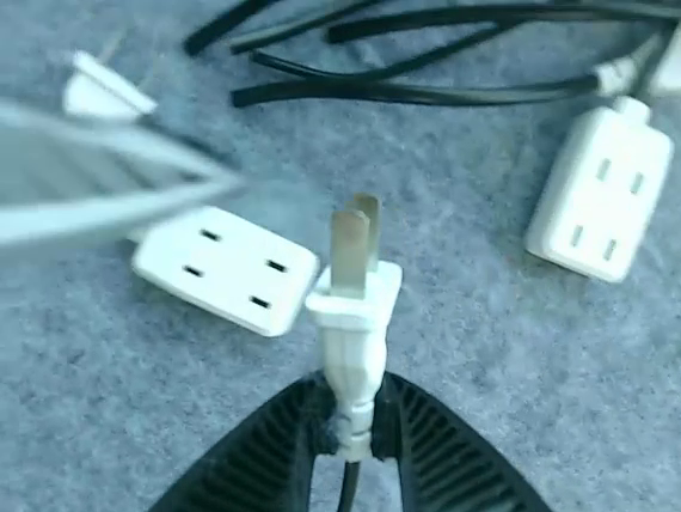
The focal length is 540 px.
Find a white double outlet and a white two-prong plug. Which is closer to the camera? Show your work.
White double outlet: at (226, 270), depth ≈ 16.1 cm
White two-prong plug: at (353, 314), depth ≈ 9.8 cm
Comparison: 9.8 < 16.1
Closer: white two-prong plug
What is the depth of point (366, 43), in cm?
18.2
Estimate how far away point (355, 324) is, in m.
0.100
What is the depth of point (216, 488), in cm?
9.0
